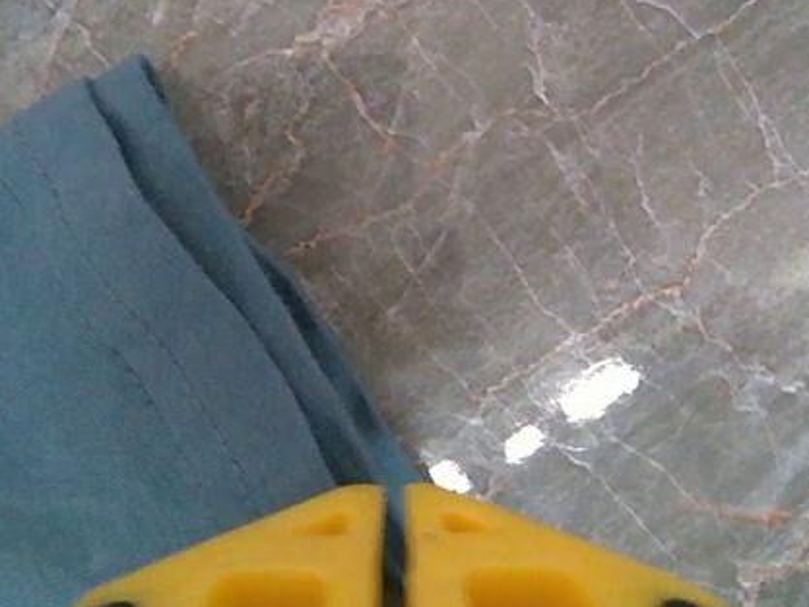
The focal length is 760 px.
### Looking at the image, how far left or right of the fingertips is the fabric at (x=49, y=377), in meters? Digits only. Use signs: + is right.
-0.051

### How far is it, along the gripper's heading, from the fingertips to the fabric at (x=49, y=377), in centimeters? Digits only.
2.2

